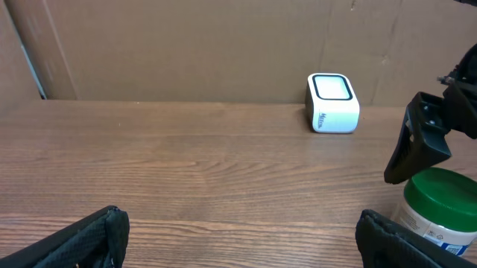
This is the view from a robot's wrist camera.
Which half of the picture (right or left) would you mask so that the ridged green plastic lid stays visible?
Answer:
left
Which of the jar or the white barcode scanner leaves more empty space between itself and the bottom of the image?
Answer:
the white barcode scanner
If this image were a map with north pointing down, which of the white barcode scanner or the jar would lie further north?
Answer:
the jar
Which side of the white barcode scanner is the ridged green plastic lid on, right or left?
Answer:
right
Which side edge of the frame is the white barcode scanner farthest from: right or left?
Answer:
left
